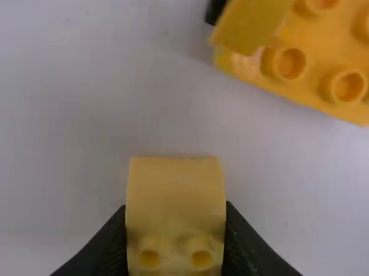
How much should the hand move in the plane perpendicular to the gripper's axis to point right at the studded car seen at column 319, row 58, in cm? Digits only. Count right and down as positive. [3.7, -6.2]
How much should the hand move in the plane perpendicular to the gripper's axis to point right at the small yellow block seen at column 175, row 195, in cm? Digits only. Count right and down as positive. [0.0, -2.0]
